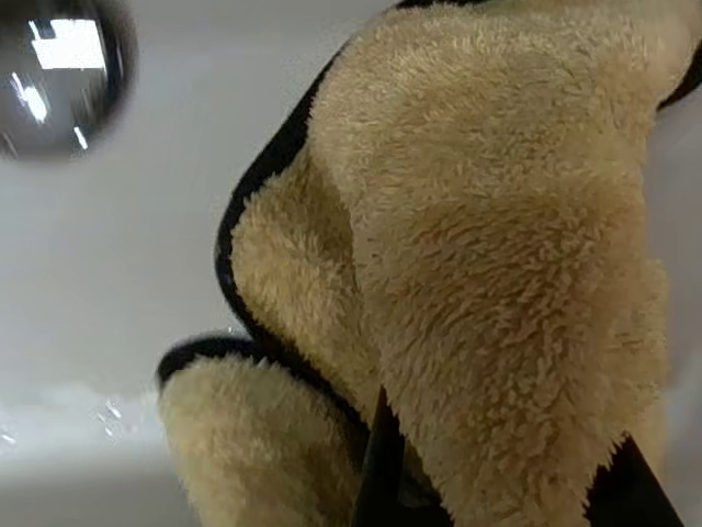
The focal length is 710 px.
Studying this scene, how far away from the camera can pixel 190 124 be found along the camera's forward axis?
250 millimetres

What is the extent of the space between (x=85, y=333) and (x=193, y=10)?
4.84 inches

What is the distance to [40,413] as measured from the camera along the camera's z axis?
286mm

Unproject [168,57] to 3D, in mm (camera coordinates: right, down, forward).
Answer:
(-59, -68, 245)

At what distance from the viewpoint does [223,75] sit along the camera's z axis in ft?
0.80

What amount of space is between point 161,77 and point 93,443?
0.14 metres

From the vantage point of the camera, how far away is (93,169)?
0.26 meters

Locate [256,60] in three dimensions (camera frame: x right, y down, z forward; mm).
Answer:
(-30, -66, 238)

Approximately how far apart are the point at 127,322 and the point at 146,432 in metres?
0.04

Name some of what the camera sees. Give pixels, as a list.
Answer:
- towel (487,222)
- chrome drain plug (21,51)

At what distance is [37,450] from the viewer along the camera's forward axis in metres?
0.29

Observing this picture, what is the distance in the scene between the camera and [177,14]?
0.24 metres

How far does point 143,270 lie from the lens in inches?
10.40

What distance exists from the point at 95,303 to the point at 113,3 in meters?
0.10

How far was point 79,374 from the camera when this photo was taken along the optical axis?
0.28 m
